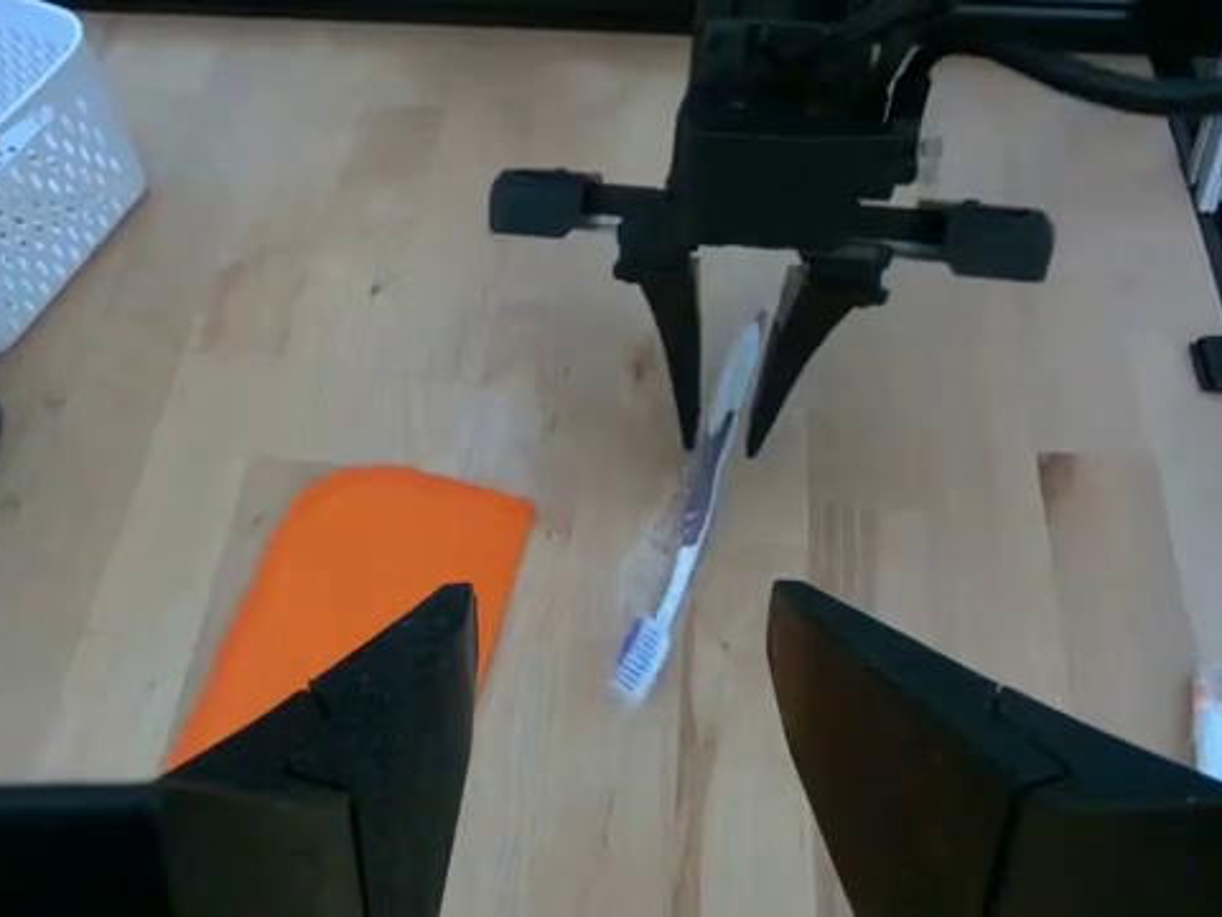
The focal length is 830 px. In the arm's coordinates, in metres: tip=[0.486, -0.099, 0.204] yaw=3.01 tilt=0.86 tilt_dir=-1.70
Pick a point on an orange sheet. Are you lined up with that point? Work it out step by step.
Orange sheet: pixel (390, 533)
Where the gripper would land, going straight down: (575, 808)
Gap right in the image ≈ -0.072 m
Gap up in the image ≈ 0.102 m
Image right, in the arm's axes = (cos(yaw), sin(yaw)) = (cos(3.01), sin(3.01)) = (-0.991, 0.131)
Image up, in the arm's axes = (-sin(yaw), cos(yaw)) = (-0.131, -0.991)
Move = gap right × image right + gap up × image up = -0.072 × (-0.991, 0.131) + 0.102 × (-0.131, -0.991) = (0.058, -0.111) m
Goal = tip + move = (0.486, -0.099) + (0.058, -0.111) = (0.544, -0.210) m
Distance to move = √(0.058² + (-0.111)²) = 0.125 m
Lined up (within 0.02 m)? 0.125 ≥ 0.02, so no
